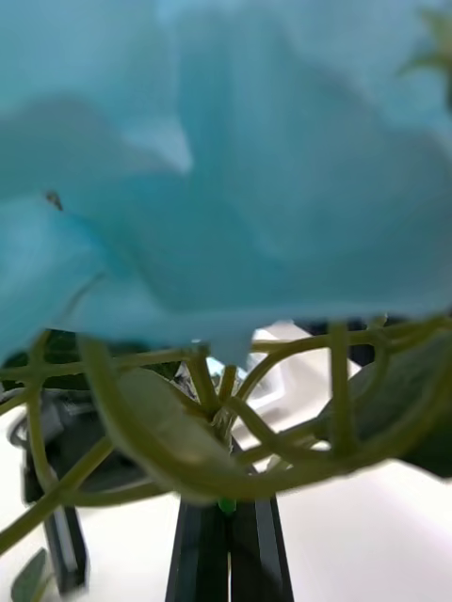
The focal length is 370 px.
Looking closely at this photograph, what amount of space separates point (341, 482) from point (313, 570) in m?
0.121

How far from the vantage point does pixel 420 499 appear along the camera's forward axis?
443 mm

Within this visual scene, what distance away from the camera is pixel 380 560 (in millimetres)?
392

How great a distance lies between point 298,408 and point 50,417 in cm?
50.7

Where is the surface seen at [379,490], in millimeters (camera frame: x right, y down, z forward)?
(201, 239, 465)

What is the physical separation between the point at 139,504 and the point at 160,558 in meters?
0.092

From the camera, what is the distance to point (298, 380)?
2.320 ft

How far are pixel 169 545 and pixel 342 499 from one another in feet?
0.738

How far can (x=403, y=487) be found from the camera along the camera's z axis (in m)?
0.462

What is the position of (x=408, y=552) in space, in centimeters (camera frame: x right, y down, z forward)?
(20.1, 26.9, 39.3)

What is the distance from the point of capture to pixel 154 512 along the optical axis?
1.658 ft

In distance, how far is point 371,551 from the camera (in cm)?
40.1

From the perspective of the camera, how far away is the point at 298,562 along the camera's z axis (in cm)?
40.7

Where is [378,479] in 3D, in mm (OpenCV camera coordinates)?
(205, 232, 480)

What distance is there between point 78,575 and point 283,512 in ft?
1.244

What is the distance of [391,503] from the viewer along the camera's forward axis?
44.6cm

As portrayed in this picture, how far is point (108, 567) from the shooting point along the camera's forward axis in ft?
1.463

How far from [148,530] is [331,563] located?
0.232 meters
